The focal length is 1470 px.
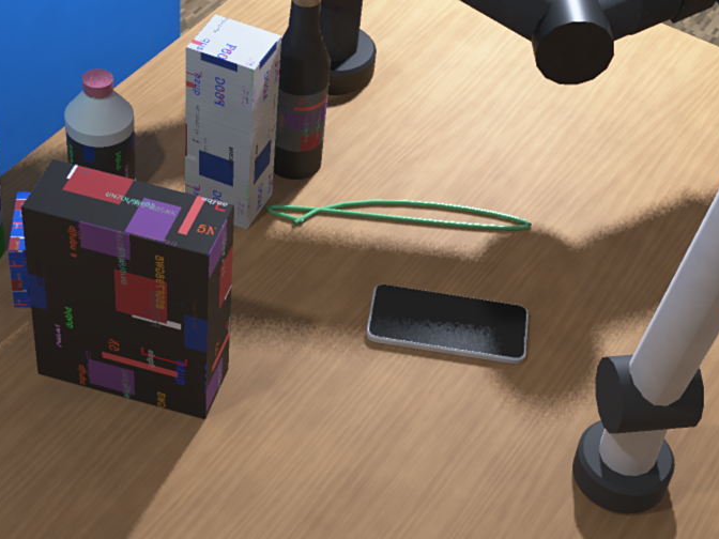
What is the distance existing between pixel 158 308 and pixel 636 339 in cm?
49.3

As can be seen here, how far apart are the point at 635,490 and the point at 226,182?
1.680 feet

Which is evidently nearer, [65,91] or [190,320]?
[190,320]

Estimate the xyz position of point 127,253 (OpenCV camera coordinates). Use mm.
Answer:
(-192, -13, 1222)

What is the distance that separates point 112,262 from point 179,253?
6.6cm

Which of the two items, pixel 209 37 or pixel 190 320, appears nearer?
pixel 190 320

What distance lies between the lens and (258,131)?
57.21 inches

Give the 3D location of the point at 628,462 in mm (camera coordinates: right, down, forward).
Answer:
(235, 169, 1286)

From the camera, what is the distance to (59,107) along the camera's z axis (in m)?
2.164

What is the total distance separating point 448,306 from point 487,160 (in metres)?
0.241

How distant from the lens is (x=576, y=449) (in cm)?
136.0

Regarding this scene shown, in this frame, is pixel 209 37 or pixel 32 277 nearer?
pixel 32 277

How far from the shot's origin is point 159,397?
4.400ft

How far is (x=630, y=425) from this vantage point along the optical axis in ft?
4.034

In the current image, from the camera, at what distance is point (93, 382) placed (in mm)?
1353

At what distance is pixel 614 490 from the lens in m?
1.290

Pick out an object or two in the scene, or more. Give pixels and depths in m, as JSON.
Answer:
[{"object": "phone", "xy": [448, 323], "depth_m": 1.447}, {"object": "bottle", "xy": [101, 127], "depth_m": 1.455}, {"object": "box", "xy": [129, 287], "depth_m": 1.249}]

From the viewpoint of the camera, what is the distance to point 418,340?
142.7 cm
